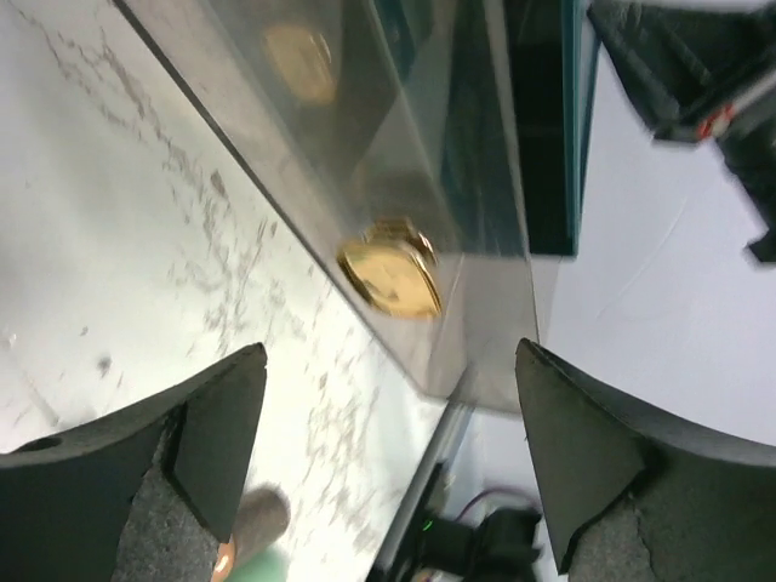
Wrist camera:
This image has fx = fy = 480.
Along the gripper's pointing direction, the marble lies ahead of the fingertips by 0.058 metres.
With respect to the gripper tips, the lateral displacement of the marble is 0.103 metres to the left.
